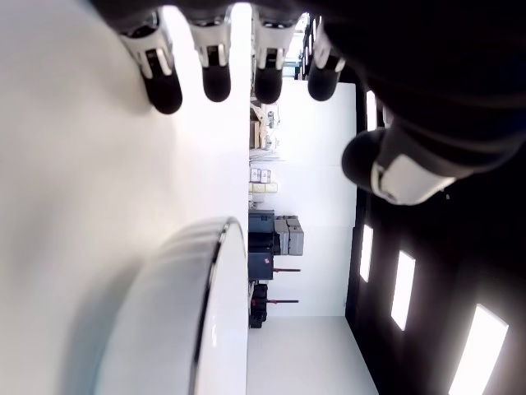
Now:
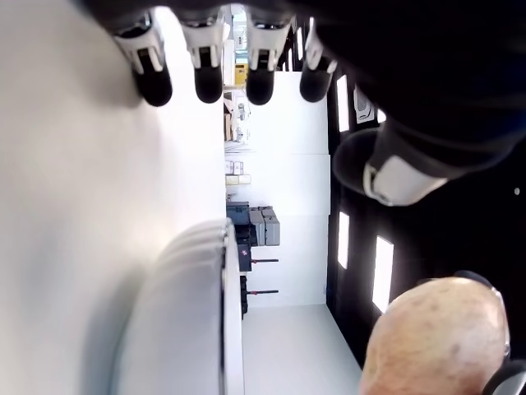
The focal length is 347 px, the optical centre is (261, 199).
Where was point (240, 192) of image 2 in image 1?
[266, 201]
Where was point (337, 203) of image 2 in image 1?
[362, 216]
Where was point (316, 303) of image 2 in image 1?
[335, 315]
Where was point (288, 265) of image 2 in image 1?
[309, 275]
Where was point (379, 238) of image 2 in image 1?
[401, 252]
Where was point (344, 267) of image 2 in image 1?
[366, 281]
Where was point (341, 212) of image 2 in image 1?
[365, 225]
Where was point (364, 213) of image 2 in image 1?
[389, 227]
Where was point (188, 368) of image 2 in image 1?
[166, 357]
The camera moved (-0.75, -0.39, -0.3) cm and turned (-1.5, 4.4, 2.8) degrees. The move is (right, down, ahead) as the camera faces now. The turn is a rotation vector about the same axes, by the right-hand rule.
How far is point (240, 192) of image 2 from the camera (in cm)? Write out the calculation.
Match in image 1: (266, 201)
Lens distortion: small
Without the rotation = (266, 201) rotated by (1.5, -4.4, -2.8) degrees = (239, 192)
Parallax in x = 239 - 240 = -1 px, too small to triangulate
Estimated depth ~ 421.9 cm
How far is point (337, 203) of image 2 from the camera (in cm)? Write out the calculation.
Match in image 1: (362, 216)
Lens distortion: small
Without the rotation = (362, 216) rotated by (1.5, -4.4, -2.8) degrees = (334, 202)
Parallax in x = 334 - 337 = -3 px, too small to triangulate
Estimated depth ~ 403.5 cm
